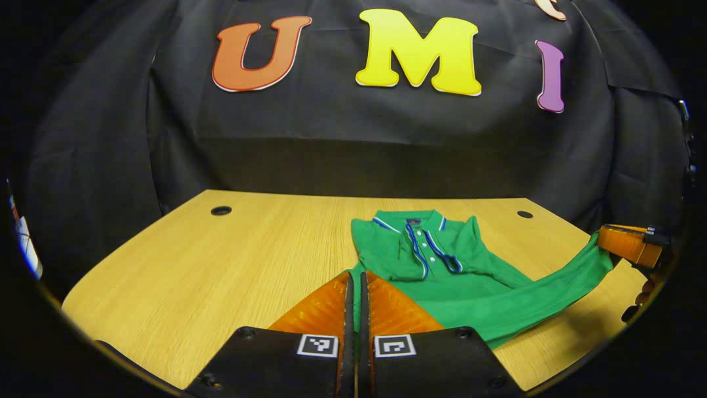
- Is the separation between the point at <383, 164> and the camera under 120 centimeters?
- Yes.
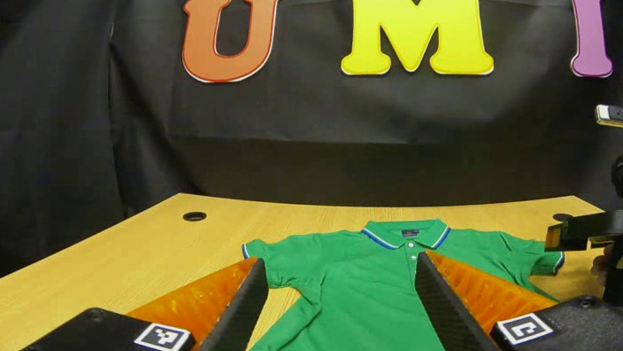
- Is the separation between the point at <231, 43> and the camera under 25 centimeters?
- No.
